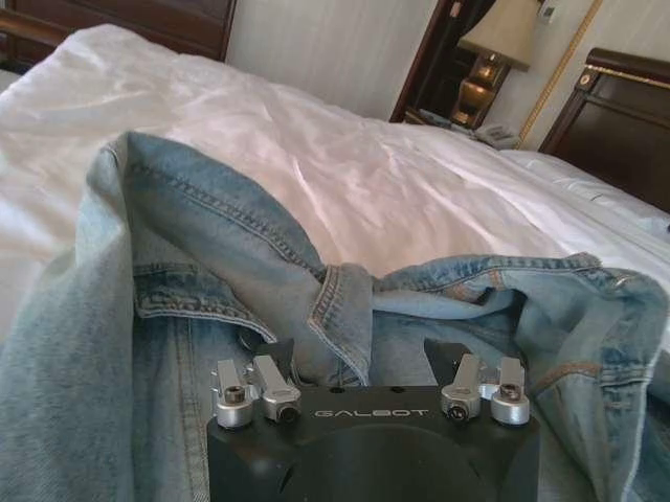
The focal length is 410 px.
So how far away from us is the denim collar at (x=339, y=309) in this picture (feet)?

1 ft.

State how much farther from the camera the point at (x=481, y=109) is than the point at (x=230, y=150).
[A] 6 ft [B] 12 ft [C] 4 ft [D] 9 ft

[A] 6 ft

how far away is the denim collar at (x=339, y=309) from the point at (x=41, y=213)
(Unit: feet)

1 ft.

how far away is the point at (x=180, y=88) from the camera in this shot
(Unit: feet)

3 ft.

